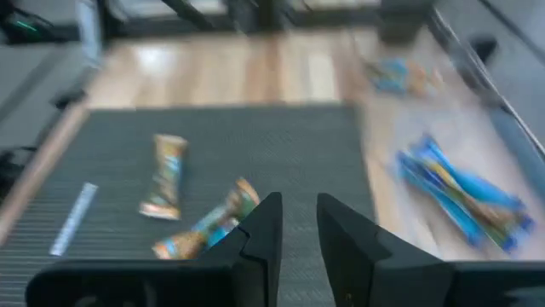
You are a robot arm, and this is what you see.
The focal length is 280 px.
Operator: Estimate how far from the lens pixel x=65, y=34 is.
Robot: Roughly 68.5 cm
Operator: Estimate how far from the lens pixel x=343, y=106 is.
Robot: Roughly 47.8 cm
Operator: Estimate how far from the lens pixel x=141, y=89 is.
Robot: Roughly 54.7 cm
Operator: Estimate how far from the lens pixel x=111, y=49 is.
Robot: Roughly 65.5 cm
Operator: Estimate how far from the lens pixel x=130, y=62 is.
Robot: Roughly 61.1 cm
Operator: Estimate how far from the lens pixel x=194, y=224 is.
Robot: Roughly 35.8 cm
